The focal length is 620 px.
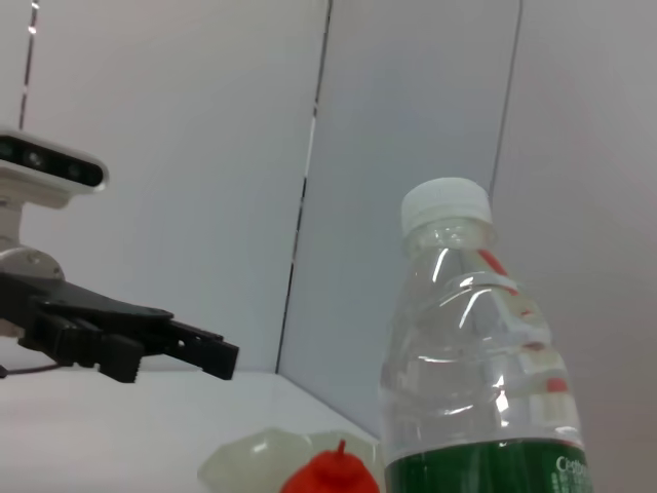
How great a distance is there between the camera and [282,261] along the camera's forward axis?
0.987 m

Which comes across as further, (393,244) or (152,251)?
(152,251)

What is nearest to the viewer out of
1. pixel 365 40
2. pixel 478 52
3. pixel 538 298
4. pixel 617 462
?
pixel 617 462

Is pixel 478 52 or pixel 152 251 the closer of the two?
pixel 478 52

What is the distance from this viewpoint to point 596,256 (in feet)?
1.742

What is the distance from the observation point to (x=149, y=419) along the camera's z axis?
0.710 meters

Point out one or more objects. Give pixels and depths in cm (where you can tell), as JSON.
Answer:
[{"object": "orange", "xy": [333, 476], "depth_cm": 47.6}, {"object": "bottle", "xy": [484, 359]}]

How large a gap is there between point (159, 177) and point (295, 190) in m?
0.212

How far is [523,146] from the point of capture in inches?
24.13

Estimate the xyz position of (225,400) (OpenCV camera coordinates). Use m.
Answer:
(-0.145, 0.200, 0.820)

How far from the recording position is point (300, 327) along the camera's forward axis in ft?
3.140

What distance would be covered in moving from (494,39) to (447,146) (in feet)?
0.399

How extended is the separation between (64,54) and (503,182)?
0.573 m

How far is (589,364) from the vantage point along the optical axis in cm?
52.6

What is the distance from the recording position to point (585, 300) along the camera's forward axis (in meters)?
0.535

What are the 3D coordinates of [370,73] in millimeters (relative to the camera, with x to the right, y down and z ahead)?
(47, -242, 863)

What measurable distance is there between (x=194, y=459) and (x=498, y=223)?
0.384 m

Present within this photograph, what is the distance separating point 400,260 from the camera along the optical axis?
0.759m
